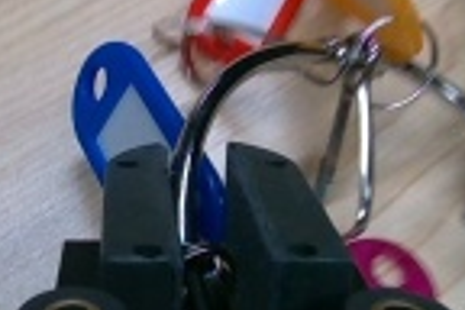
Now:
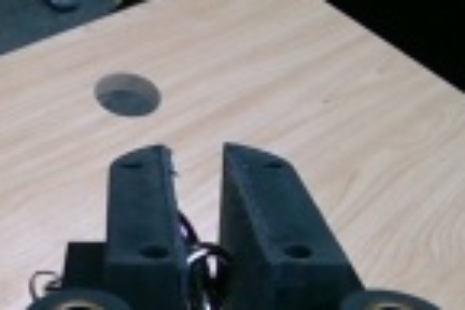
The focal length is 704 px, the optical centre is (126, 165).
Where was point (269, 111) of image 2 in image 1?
out of view
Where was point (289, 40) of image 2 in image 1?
out of view
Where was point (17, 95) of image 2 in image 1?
out of view
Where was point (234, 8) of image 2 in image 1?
out of view
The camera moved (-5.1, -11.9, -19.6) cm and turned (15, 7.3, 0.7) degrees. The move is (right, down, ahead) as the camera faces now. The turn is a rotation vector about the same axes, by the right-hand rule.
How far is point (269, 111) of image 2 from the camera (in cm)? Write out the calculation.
Match in image 1: out of view, so can't triangulate
Depth by eye ~ 53.4 cm
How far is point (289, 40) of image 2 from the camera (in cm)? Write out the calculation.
Match in image 1: out of view, so can't triangulate
Depth by eye ~ 60.3 cm
